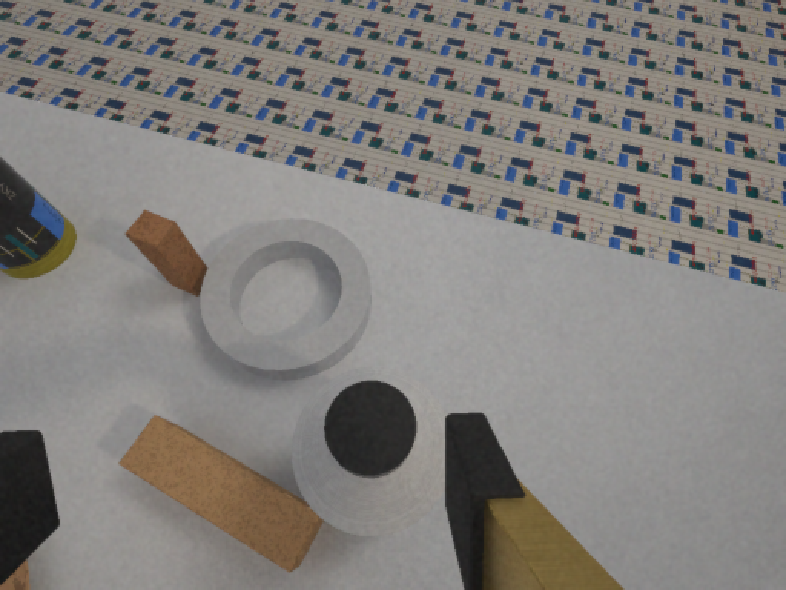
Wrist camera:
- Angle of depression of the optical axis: 64°
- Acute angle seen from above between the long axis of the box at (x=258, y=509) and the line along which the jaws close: 30°
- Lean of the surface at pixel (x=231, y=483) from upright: 90°
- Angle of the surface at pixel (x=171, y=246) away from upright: 0°
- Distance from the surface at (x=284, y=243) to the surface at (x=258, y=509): 17.5 cm
